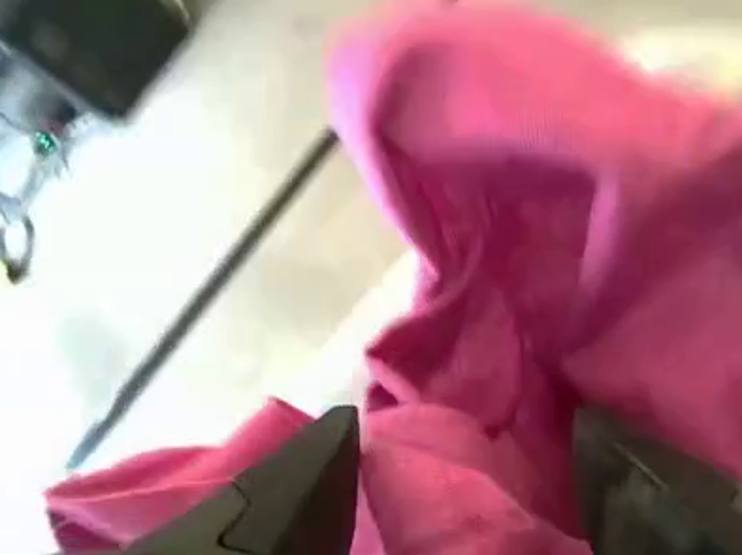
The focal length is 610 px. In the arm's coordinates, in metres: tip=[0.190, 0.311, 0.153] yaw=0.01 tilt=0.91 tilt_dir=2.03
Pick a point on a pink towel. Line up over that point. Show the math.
Pink towel: at (601, 307)
Spot straight below the gripper: (473, 437)
Error right in the image ≈ 0.024 m
Error up in the image ≈ 0.023 m
Image right, in the arm's axes = (cos(yaw), sin(yaw)) = (cos(0.01), sin(0.01)) = (1.000, 0.010)
Image up, in the arm's axes = (-sin(yaw), cos(yaw)) = (-0.010, 1.000)
Move = error right × image right + error up × image up = 0.024 × (1.000, 0.010) + 0.023 × (-0.010, 1.000) = (0.024, 0.023) m
Target = tip + move = (0.190, 0.311) + (0.024, 0.023) = (0.214, 0.334) m
Distance to move = √(0.024² + 0.023²) = 0.033 m
Lined up before the move (within 0.02 m)? 0.033 ≥ 0.02, so no
